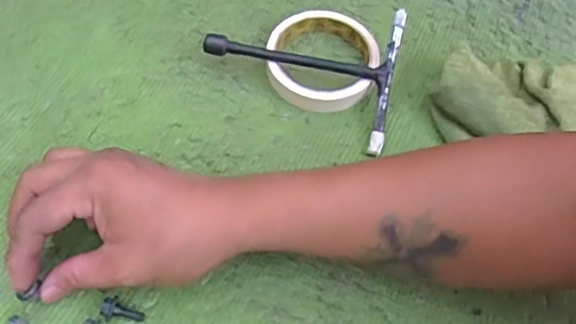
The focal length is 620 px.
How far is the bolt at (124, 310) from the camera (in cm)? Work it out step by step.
Endpoints: (99, 311), (145, 314)
Actual size ≈ 2.8 cm
Size in pixels = √((145 − 99)² + (314 − 311)²) = 46 px
Distance from the camera = focal length × actual size ÷ size in pixels = 620 × 2.8 ÷ 46 = 37.7 cm
